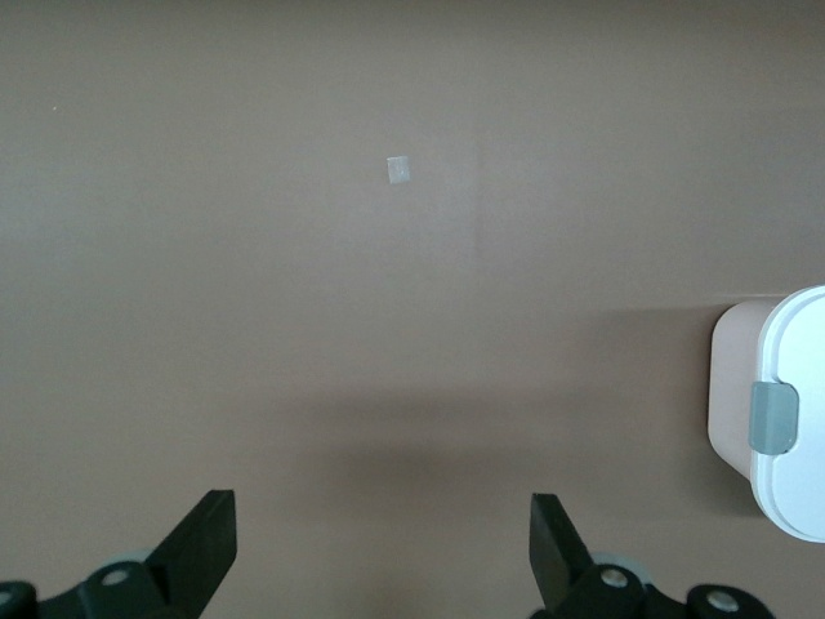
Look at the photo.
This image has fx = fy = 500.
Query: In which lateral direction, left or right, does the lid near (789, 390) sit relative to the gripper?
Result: Right.
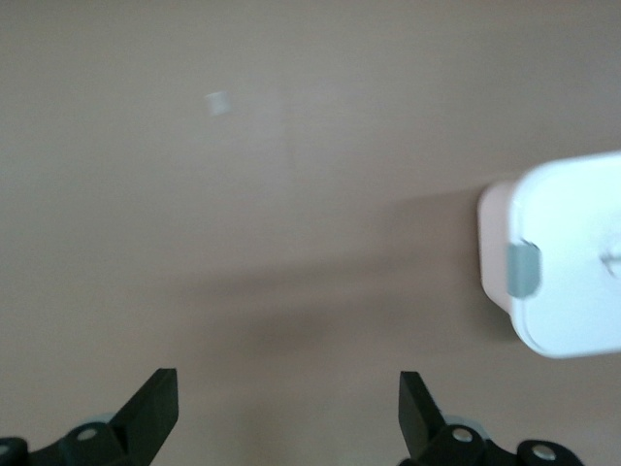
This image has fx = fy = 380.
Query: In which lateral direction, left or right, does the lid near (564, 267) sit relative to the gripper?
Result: Right.
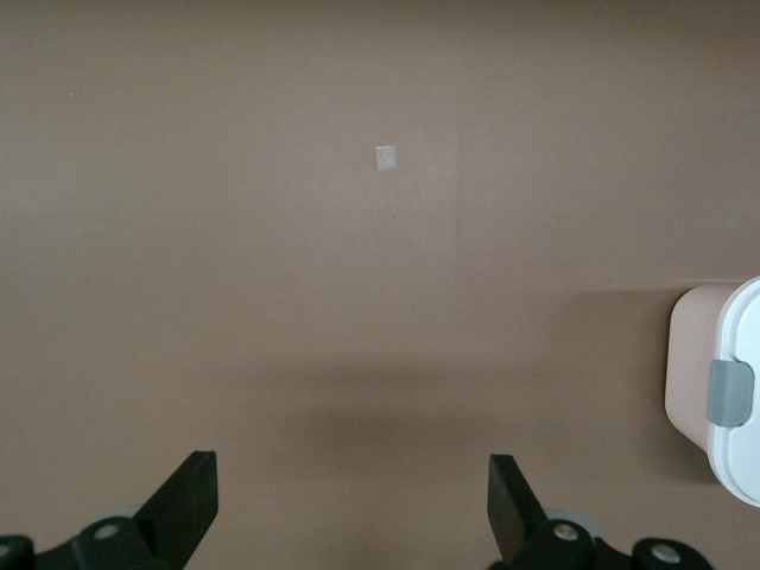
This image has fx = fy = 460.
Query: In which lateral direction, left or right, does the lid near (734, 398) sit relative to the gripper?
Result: Right.
